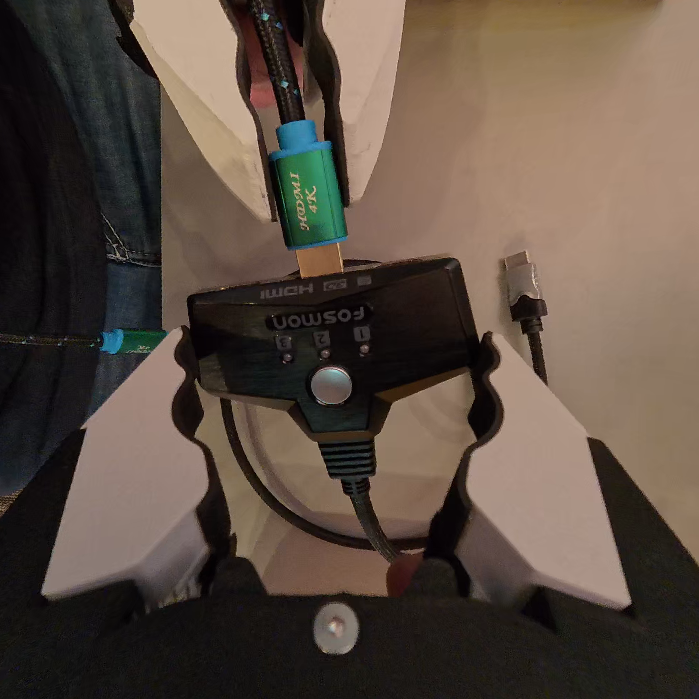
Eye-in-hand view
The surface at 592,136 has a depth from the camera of 0.279 metres.
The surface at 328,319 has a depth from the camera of 0.123 metres.
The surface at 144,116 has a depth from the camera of 0.310 metres.
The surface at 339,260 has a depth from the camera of 0.121 metres.
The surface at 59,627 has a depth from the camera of 0.050 metres.
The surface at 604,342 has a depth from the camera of 0.283 metres.
